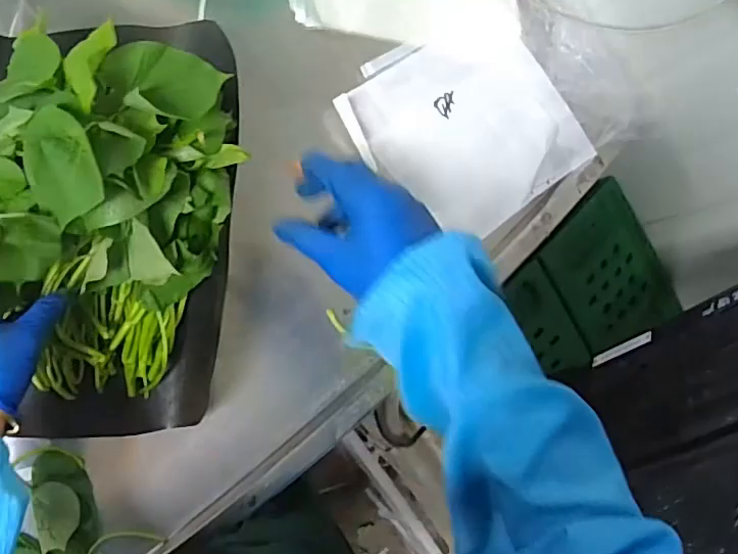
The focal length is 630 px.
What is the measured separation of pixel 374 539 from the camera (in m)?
1.32

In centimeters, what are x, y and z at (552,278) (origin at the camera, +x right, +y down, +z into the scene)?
(24.6, -0.5, 80.8)

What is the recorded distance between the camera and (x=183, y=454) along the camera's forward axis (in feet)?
1.71

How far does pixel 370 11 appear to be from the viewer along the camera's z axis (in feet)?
2.07

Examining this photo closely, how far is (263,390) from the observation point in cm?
54.9

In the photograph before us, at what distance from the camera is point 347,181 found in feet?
1.33

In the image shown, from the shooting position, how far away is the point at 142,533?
1.651ft

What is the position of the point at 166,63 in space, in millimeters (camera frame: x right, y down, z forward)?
(-138, -163, 433)

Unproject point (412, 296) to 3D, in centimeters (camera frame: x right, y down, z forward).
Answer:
(2.4, 1.0, 35.2)

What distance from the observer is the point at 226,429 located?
0.53m

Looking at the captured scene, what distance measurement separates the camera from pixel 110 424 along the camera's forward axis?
1.636 feet

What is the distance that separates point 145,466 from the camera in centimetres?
51.4
